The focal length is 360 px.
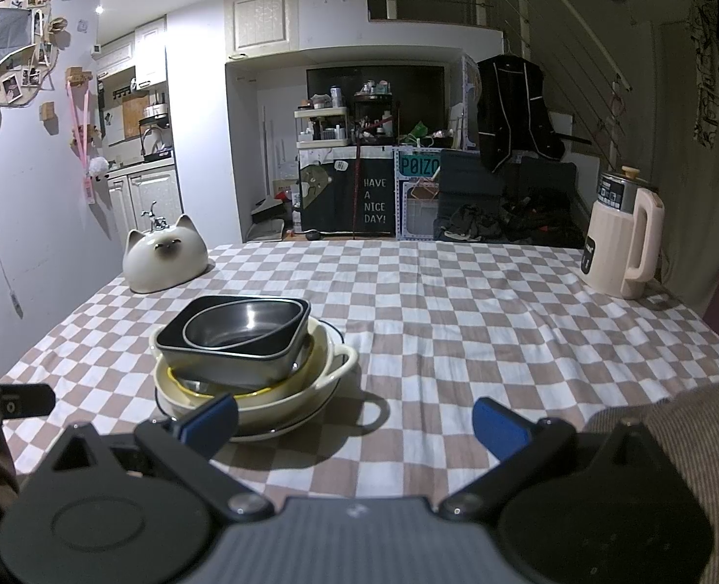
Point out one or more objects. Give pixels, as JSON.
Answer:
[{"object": "knitted brown sleeve", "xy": [689, 423]}]

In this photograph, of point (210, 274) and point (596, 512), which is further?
point (210, 274)

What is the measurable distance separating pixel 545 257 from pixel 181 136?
2279mm

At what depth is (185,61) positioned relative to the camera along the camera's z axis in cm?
182.0

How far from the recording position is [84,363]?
1.478 feet

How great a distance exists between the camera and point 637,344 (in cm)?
44.1

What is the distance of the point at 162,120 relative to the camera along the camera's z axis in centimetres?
216.4

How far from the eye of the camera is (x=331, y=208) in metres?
2.275

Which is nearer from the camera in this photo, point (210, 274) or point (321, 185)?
point (210, 274)

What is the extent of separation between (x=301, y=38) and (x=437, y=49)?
776mm

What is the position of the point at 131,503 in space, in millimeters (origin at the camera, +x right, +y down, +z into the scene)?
(-42, 38, 48)

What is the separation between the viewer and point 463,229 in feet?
5.942

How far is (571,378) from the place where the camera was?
1.300 feet

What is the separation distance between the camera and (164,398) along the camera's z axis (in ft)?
0.903

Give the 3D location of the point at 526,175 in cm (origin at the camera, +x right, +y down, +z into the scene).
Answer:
(93.3, -66.7, 182.0)

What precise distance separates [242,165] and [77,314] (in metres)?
1.894

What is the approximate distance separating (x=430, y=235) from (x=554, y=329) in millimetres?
1736
